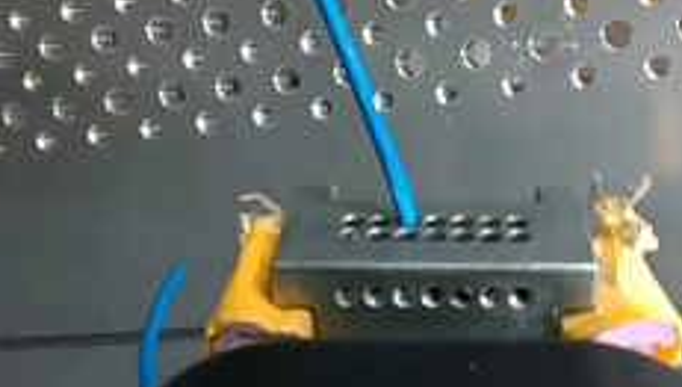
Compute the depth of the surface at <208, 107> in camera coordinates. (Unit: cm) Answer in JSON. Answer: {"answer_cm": 30}
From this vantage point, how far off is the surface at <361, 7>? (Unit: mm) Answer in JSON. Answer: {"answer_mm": 275}
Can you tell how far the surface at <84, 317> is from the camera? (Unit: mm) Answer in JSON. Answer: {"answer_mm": 330}
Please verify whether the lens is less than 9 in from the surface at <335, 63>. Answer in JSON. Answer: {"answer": false}
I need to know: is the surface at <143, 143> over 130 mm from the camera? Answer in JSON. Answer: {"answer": true}
